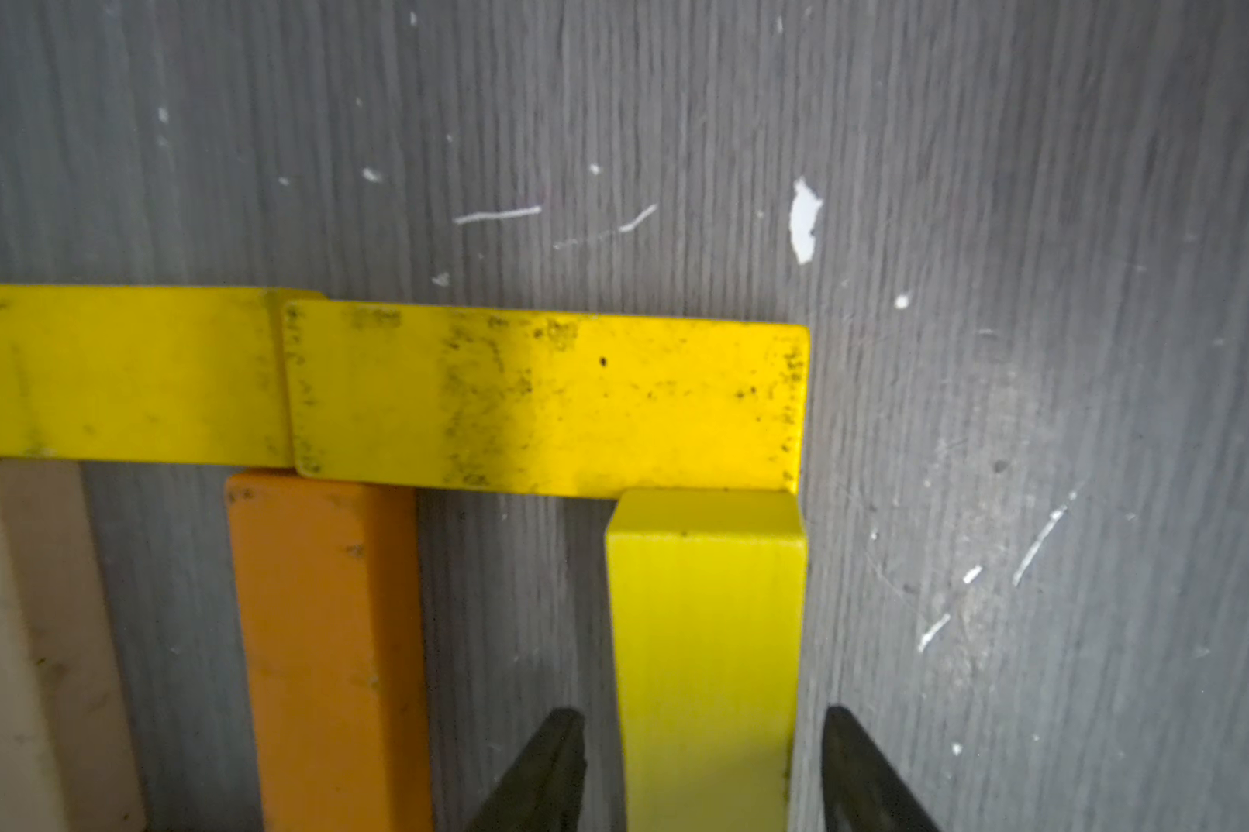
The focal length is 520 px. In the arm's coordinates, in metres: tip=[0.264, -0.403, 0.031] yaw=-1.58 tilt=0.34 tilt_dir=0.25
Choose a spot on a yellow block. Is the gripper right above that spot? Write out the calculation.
Yellow block: pixel (705, 629)
Where the gripper would land: (689, 741)
Offset right in the picture ≈ 0.004 m
Offset up in the picture ≈ 0.028 m
Picture right, in the arm's axes = (cos(yaw), sin(yaw)) = (cos(-1.58), sin(-1.58)) = (-0.009, -1.000)
Picture up, in the arm's axes = (-sin(yaw), cos(yaw)) = (1.000, -0.009)
Move = offset right · picture right + offset up · picture up = 0.004 · (-0.009, -1.000) + 0.028 · (1.000, -0.009) = (0.028, -0.004) m
Target = tip + move = (0.264, -0.403) + (0.028, -0.004) = (0.292, -0.407) m
Length of the move = √(0.028² + (-0.004)²) = 0.028 m
Lined up (within 0.02 m)? 0.028 ≥ 0.02, so no
